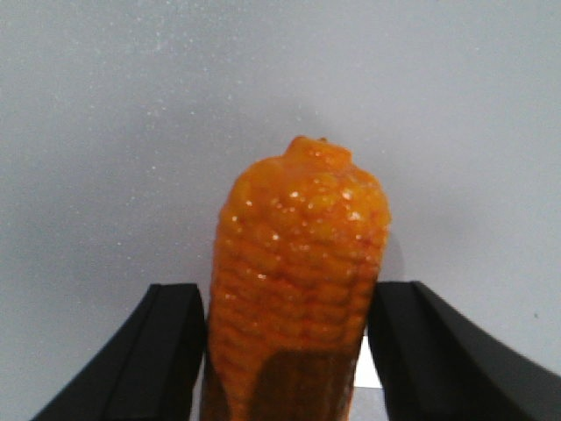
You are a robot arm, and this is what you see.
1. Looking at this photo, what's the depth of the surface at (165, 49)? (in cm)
The surface at (165, 49) sits about 14.2 cm away.
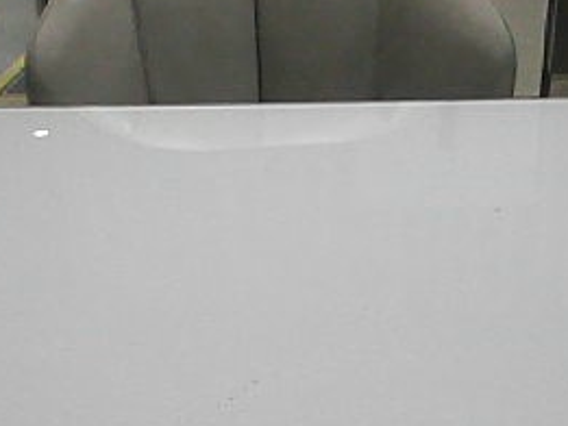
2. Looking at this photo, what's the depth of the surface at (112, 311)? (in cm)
The surface at (112, 311) sits about 56.1 cm away.
